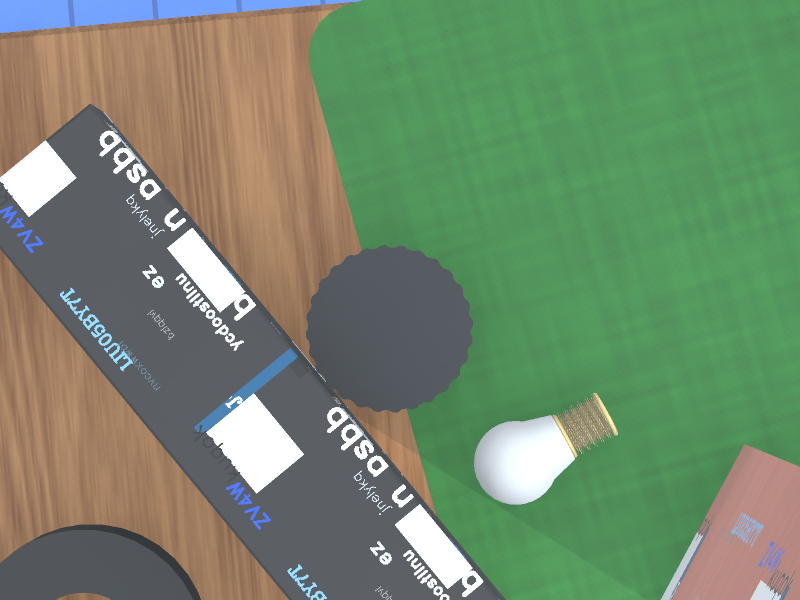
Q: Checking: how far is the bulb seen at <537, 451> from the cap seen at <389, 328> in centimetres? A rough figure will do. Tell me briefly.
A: ~5 centimetres
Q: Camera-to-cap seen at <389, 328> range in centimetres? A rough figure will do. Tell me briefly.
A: Depth: 75 centimetres.
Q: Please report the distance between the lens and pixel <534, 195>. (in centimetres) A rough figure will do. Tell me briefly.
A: About 77 centimetres from the camera.
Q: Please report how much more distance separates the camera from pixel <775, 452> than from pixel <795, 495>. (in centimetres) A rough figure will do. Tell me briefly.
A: About 12 centimetres.
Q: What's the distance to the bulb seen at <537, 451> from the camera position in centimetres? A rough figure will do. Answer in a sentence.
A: It's 75 centimetres away.
